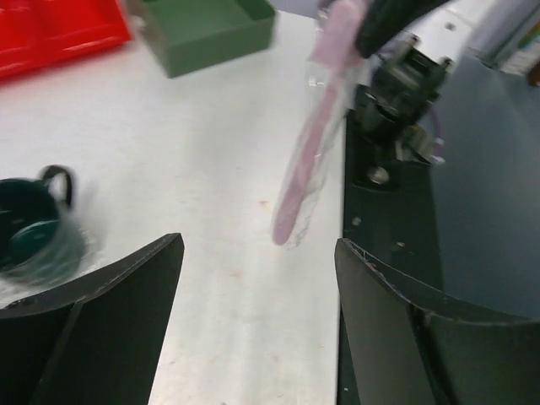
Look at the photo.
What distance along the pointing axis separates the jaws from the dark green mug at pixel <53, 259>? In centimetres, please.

approximately 6.6 cm

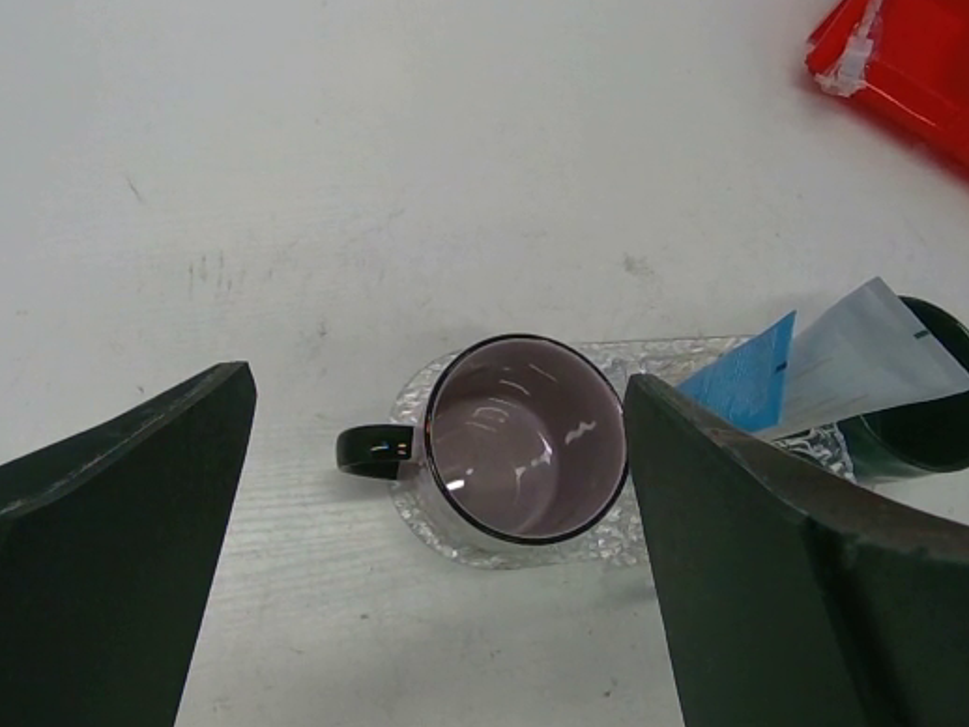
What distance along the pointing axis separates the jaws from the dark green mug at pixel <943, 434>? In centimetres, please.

approximately 10.8 cm

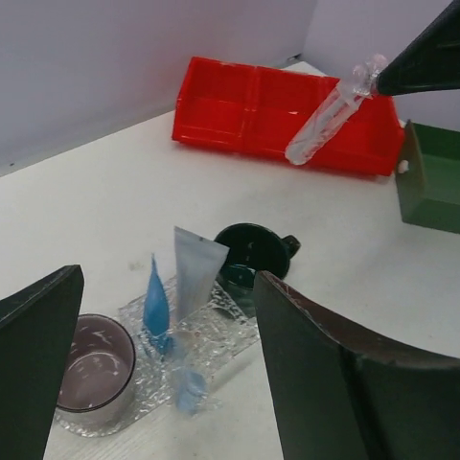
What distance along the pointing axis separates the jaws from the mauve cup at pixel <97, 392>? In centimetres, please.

approximately 3.8 cm

